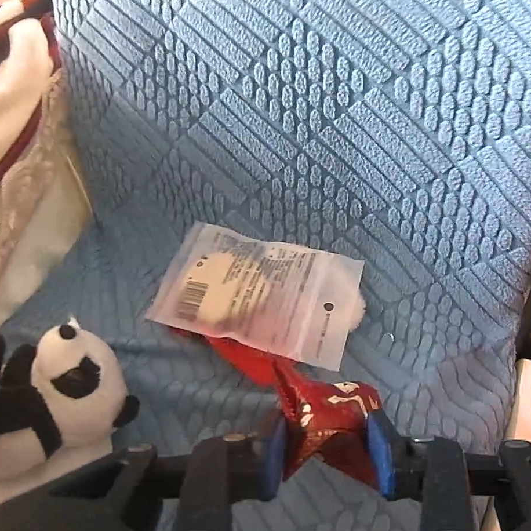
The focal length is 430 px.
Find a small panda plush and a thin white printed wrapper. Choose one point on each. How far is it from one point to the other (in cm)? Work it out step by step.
Small panda plush: pixel (67, 391), depth ≈ 16.9 cm
Thin white printed wrapper: pixel (283, 299), depth ≈ 25.1 cm
Gap in the image plane ≈ 10.3 cm
Depth gap = 25.1 - 16.9 = 8.2 cm
Total distance = √(gap in the image plane² + depth gap²) = √(10.3² + 8.2²) = 13.2 cm
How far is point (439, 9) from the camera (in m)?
0.163
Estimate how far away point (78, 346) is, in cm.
17.8
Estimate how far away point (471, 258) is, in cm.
24.5
